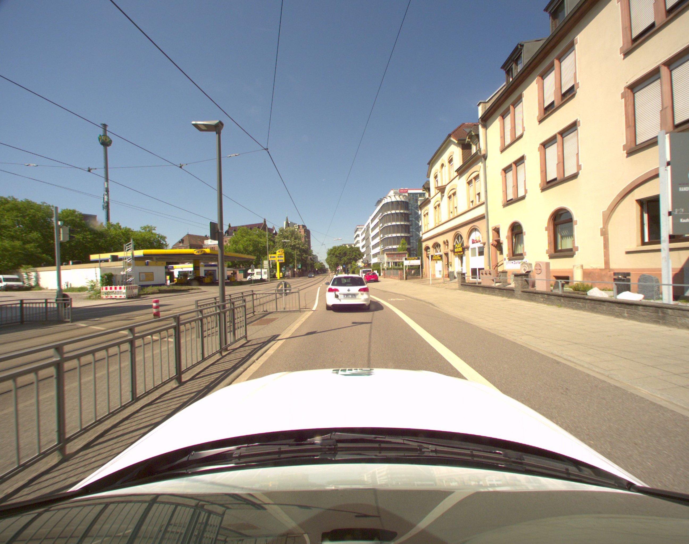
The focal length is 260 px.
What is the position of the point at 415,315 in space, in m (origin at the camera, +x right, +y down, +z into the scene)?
(2.22, 1.48, 8.61)

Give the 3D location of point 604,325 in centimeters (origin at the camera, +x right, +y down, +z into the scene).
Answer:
(580, 123, 586)

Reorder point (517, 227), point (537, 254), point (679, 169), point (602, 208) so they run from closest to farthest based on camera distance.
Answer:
1. point (679, 169)
2. point (602, 208)
3. point (537, 254)
4. point (517, 227)

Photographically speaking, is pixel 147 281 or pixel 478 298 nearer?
pixel 478 298

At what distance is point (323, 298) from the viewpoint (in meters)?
15.2

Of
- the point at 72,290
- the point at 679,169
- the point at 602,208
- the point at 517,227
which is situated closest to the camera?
the point at 679,169

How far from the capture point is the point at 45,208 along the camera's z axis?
180ft

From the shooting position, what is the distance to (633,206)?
641 cm

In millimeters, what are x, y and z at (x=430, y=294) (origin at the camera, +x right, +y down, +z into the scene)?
(4534, 1324, 14398)

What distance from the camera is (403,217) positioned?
6931 cm

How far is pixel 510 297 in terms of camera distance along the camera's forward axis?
10749 mm

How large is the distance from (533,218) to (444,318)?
9365mm

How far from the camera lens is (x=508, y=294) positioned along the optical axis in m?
10.9

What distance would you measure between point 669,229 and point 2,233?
83.7m

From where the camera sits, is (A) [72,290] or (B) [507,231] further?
(A) [72,290]

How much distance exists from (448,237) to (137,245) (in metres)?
80.0

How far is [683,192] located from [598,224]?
12.9 feet

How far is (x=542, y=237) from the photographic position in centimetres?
1294

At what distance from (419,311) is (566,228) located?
26.4 ft

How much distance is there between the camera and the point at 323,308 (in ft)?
35.0

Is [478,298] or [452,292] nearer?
[478,298]

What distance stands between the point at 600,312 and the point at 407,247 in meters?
63.9

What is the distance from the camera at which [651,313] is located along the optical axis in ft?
18.7
